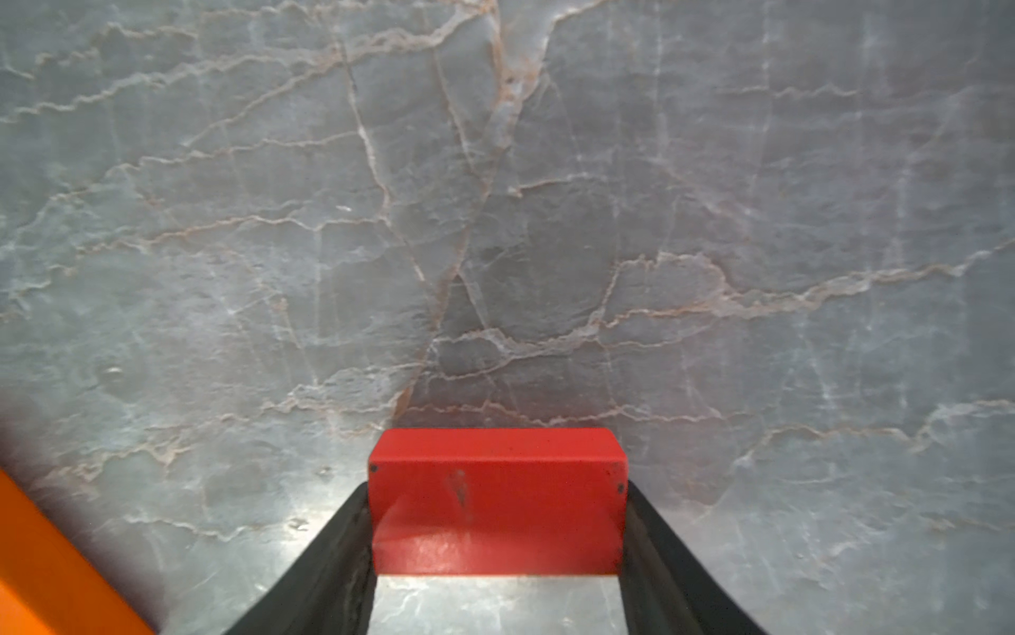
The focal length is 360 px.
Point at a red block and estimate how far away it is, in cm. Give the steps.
Position in the image: (498, 501)
Endpoints: (369, 501), (626, 501)
Apparent size = 626 - 369 = 257 px
Actual size ≈ 5.9 cm
Depth = focal length × actual size / apparent size = 360 × 5.9 / 257 = 8.3 cm
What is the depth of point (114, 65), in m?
0.09
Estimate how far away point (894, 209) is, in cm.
9.1
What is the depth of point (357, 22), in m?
0.09
